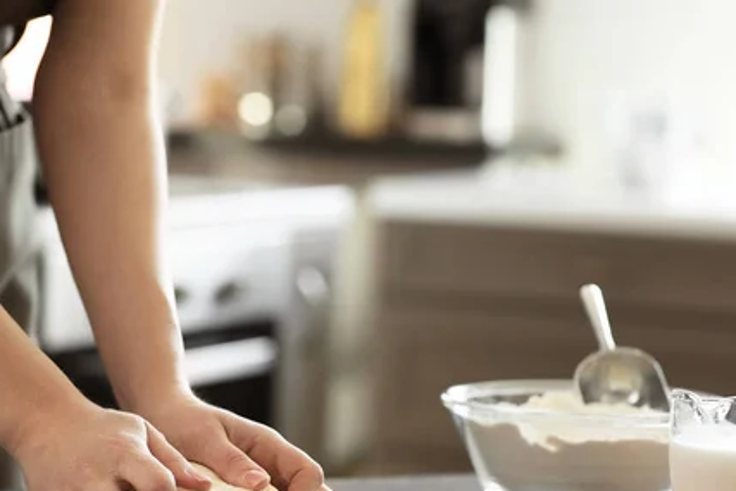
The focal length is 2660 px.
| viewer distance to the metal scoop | 203 centimeters |
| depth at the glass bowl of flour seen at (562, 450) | 192 centimeters |
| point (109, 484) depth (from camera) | 168 centimeters |
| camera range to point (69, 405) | 175 centimeters |
